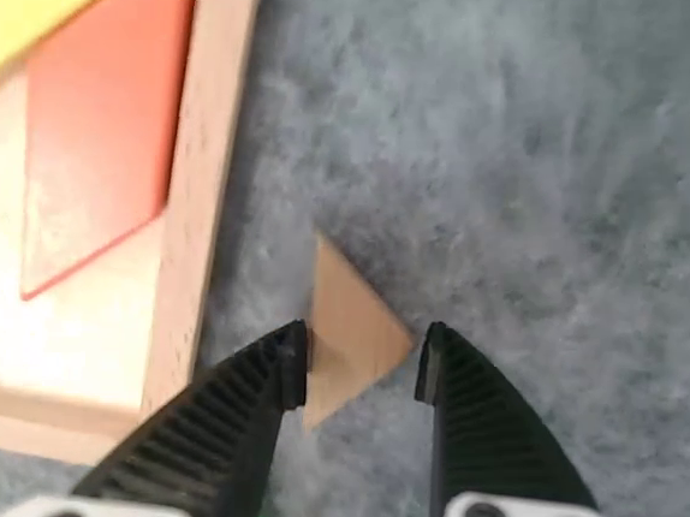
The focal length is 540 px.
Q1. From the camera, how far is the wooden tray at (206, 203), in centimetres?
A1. 10.5 cm

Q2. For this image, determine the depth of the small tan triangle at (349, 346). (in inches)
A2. 4.8 in

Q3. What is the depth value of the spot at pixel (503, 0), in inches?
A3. 4.0 in

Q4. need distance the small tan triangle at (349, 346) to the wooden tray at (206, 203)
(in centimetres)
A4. 4.5 cm

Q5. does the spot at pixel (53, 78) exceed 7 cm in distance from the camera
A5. yes

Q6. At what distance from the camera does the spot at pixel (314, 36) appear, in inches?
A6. 4.1 in

